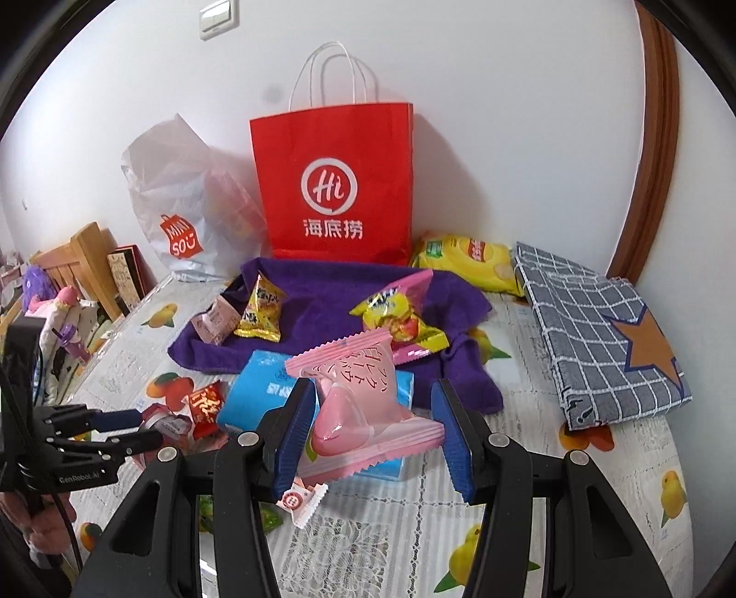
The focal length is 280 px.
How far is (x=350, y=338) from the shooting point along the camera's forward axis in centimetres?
12.5

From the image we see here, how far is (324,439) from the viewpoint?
8.7 cm

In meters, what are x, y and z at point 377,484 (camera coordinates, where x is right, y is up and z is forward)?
(0.003, -0.144, 0.208)

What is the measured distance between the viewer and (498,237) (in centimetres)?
47.2

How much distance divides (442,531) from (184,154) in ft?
1.84

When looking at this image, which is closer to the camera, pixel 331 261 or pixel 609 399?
pixel 609 399

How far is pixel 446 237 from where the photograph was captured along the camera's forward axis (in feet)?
1.49

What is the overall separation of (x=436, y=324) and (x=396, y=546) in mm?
252

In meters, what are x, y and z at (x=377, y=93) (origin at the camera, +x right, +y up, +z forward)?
(0.005, 0.341, 0.343)

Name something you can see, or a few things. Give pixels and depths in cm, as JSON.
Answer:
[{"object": "light pink snack packet", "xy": [364, 405], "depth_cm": 9.8}, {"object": "purple towel", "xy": [331, 295], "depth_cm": 41.4}]

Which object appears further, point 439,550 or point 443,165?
point 443,165

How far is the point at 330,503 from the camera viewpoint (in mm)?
194

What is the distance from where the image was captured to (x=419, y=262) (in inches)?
16.65

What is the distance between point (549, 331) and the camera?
11.42 inches

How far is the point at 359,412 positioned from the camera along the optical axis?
0.312 ft

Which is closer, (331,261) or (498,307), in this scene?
(498,307)

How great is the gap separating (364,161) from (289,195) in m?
0.12

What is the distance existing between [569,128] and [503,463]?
20.25 inches
